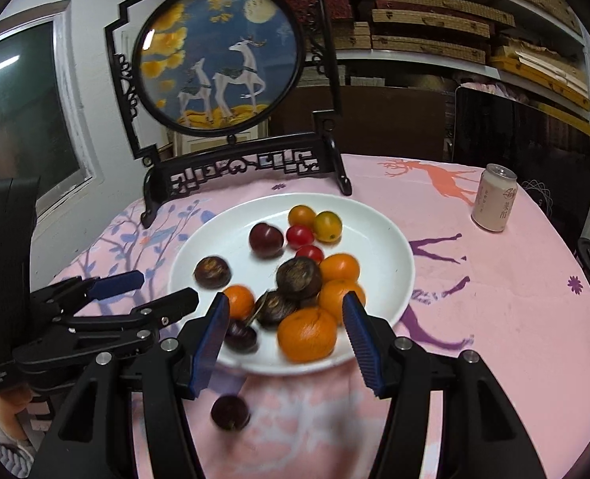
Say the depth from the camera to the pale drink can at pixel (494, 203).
around 256 millimetres
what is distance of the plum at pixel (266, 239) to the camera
around 270 millimetres
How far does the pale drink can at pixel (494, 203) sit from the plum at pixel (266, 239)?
around 319 millimetres
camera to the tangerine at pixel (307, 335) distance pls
around 162 millimetres
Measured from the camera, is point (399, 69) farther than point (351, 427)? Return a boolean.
true
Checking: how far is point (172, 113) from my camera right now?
around 349 millimetres
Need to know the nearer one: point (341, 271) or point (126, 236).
point (341, 271)
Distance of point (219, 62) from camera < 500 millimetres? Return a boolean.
true
